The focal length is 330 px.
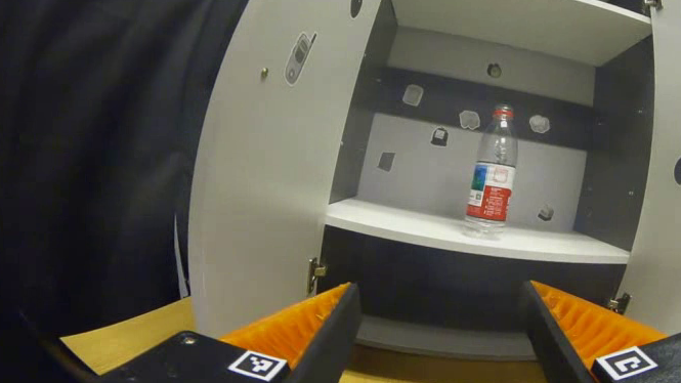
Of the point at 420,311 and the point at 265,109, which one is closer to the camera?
the point at 265,109

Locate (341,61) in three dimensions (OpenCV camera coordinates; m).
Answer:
(-0.005, -0.166, 0.351)

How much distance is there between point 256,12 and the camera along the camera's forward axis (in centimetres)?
18.6

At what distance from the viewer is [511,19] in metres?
0.461

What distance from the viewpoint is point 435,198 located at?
68.6 centimetres

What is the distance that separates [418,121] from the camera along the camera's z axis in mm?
663

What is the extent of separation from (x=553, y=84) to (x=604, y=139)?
7.38 inches

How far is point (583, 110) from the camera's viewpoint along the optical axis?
0.552 metres

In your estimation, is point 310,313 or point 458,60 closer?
point 310,313

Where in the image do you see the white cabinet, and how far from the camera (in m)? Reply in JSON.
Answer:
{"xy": [507, 12], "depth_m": 0.440}

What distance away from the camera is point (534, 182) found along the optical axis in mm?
617

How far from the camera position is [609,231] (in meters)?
0.434

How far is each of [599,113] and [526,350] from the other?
0.570 m

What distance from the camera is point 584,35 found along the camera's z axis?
41.1cm

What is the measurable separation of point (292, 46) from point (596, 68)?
2.287ft

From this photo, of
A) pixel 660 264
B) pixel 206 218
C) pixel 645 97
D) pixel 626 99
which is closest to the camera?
pixel 206 218

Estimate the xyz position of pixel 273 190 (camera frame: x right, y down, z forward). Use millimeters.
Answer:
(-60, 1, 290)

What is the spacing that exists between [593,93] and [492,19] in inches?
12.56
